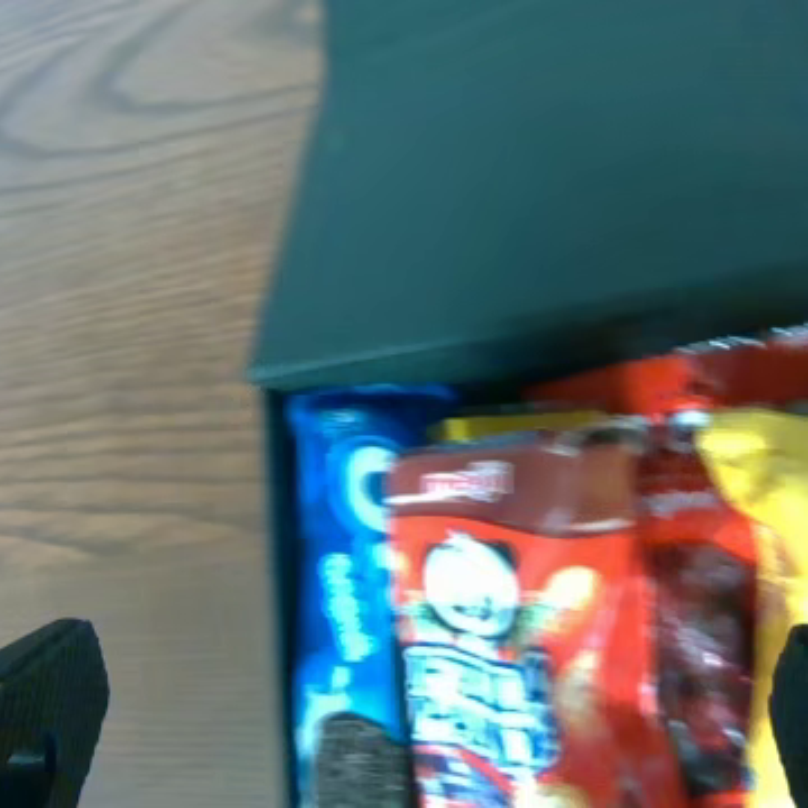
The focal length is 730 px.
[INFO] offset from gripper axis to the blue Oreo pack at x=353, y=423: 2.5 centimeters to the left, then 3.8 centimeters down
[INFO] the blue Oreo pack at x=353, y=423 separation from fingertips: 14.8 centimeters
